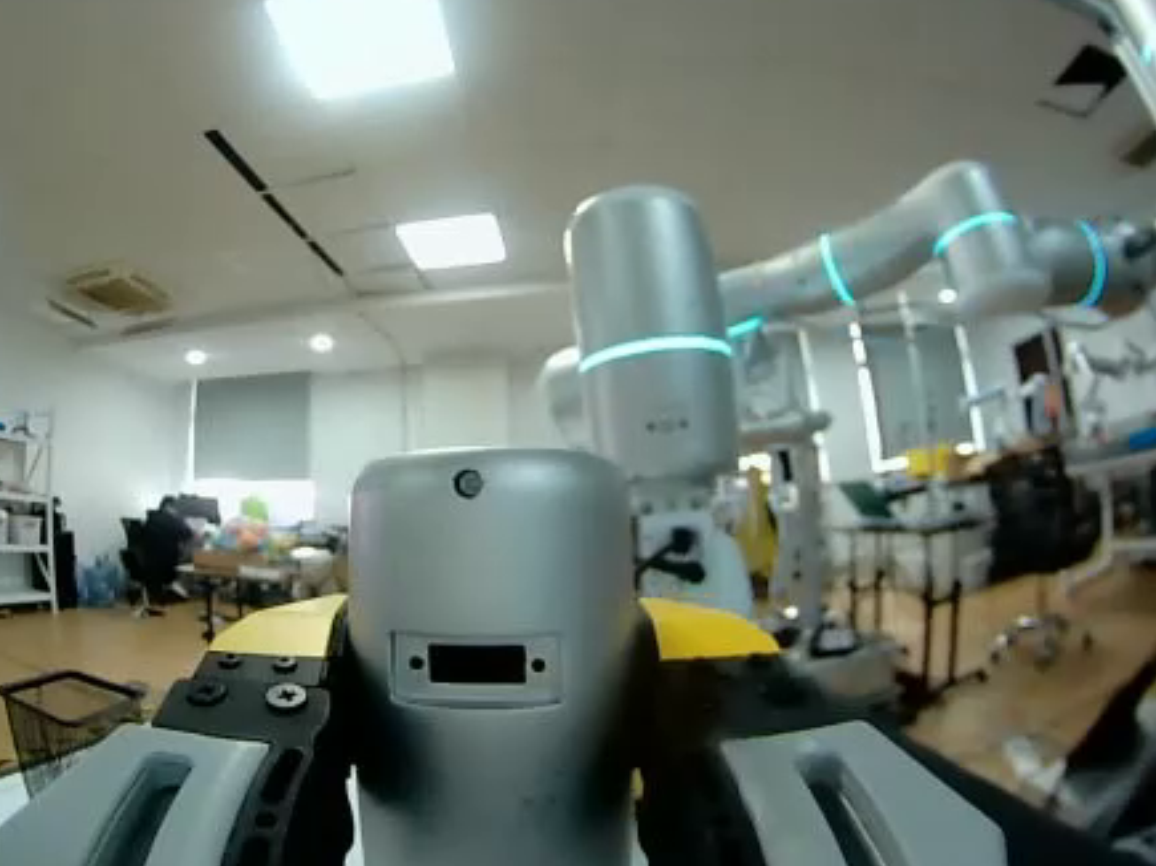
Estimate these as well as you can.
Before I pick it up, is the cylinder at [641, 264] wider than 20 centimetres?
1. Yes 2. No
2. No
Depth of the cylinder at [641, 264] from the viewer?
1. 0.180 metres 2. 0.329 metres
2. 0.329 metres
